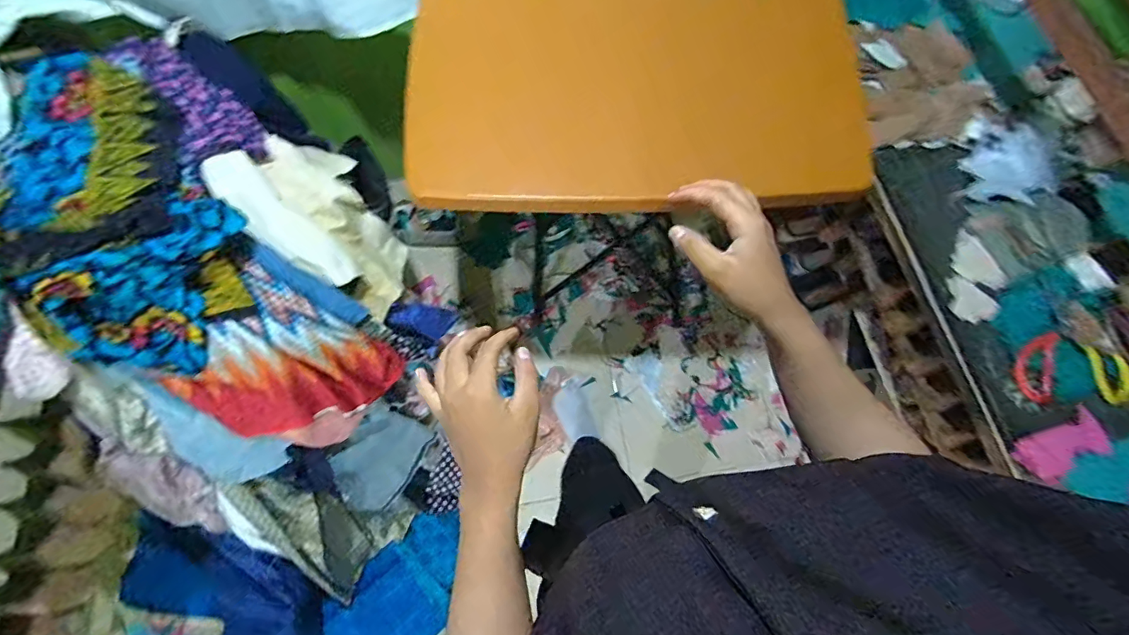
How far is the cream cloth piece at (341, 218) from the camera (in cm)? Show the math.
Opposite edges: (271, 135), (395, 301)
Actual size: about 38.4 cm
Size in the image = sqrt((395 - 271)^2 + (301 - 135)^2) = 207 px
Focal length: about 500 px
Depth = focal length * actual size / size in the image = 500 * 38.4 / 207 = 92.8 cm
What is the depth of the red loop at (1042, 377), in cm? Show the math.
Opposite edges: (1051, 331), (1040, 405)
Actual size: about 11.0 cm
Size in the image = sqrt((1051 - 1040)^2 + (405 - 331)^2) = 75 px
Depth = focal length * actual size / size in the image = 500 * 11.0 / 75 = 73.3 cm
